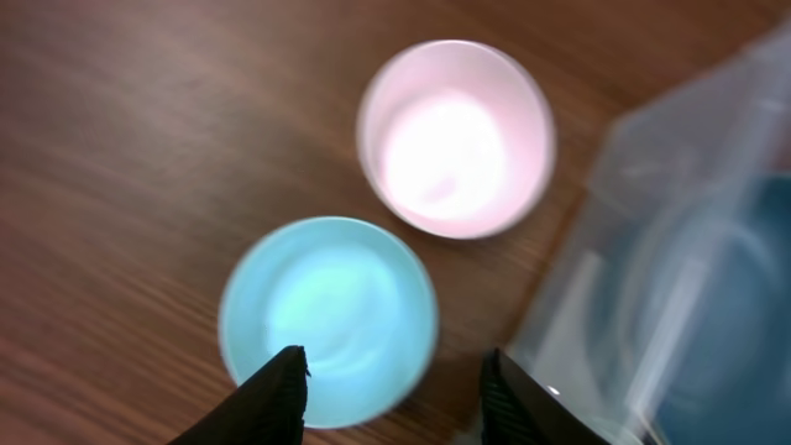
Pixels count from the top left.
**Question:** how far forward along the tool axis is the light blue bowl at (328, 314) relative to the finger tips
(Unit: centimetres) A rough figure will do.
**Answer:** Roughly 14 centimetres.

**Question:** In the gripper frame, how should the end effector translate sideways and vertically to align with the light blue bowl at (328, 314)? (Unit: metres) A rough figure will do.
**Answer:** It's 0.04 metres to the left and 0.10 metres down.

